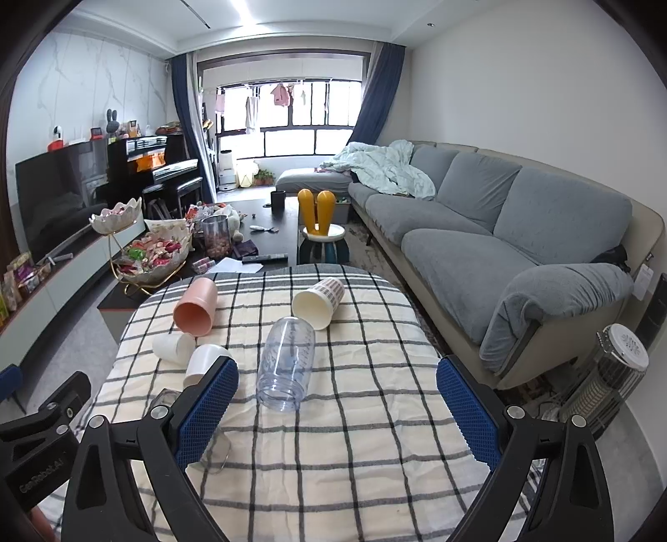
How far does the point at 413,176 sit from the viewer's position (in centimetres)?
199.7

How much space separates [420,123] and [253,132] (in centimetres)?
277.2

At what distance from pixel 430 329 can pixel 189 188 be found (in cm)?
279.9

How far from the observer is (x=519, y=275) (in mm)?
500

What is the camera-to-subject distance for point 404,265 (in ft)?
4.150

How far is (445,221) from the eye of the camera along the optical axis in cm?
131.7

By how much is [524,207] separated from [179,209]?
9.661 feet

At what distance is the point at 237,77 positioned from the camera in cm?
284.1

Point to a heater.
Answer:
(612, 375)

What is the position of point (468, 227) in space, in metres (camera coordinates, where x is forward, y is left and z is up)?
(1.311, -0.750, 0.343)

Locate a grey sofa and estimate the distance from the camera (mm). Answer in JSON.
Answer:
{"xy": [500, 234], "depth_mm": 1209}

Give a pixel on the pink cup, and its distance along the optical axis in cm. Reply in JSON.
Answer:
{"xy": [196, 307], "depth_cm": 40.5}

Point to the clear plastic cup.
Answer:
(286, 359)

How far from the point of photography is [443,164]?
6.125 ft

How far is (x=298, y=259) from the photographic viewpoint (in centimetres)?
88.0

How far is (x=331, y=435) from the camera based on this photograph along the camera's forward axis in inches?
10.85

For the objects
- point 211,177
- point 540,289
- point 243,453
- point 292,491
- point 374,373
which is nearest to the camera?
point 292,491

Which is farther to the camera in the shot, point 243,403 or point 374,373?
point 374,373

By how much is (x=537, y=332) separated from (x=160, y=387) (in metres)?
0.747

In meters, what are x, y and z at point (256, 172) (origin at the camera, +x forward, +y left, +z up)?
(4.260, 1.494, 2.125)
